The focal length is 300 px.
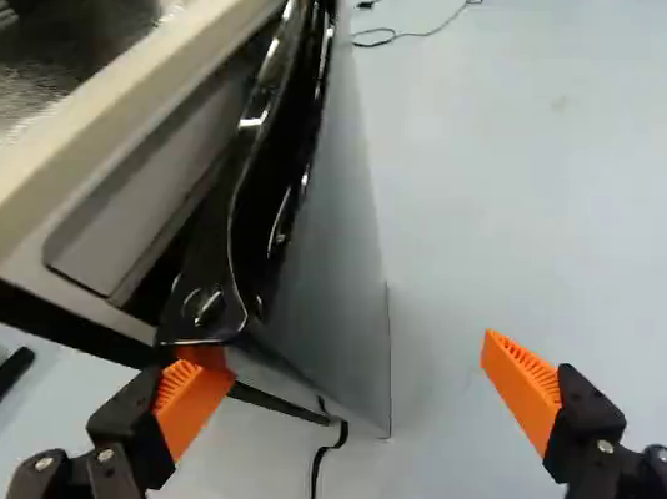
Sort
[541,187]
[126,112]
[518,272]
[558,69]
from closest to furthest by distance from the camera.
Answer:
[126,112] < [518,272] < [541,187] < [558,69]

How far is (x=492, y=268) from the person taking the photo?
3.050ft

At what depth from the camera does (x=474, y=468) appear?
637 millimetres

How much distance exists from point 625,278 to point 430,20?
2.120 metres

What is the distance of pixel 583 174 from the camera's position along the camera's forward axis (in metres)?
1.079

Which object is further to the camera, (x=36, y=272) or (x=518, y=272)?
(x=518, y=272)

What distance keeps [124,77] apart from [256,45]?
147 mm

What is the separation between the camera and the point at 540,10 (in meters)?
1.906

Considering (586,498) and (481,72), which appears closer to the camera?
(586,498)

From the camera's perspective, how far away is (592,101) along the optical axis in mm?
1311

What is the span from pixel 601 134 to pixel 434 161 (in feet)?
2.393

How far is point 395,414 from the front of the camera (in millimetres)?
742

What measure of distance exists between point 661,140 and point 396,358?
1435 millimetres

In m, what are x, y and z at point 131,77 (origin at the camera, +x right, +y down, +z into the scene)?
(-0.135, -0.115, 0.223)

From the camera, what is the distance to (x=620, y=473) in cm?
8.1

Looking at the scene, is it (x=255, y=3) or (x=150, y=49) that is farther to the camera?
(x=255, y=3)

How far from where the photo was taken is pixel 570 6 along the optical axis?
1.873 metres

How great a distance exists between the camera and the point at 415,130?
1432mm

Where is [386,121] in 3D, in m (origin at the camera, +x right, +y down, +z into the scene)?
(0.271, -0.637, 1.516)

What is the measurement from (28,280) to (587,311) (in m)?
1.113

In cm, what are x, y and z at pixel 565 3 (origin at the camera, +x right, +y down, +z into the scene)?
(156.2, -167.2, 191.3)

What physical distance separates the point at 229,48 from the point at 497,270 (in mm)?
931

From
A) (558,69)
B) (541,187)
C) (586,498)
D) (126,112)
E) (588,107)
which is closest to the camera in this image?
(586,498)
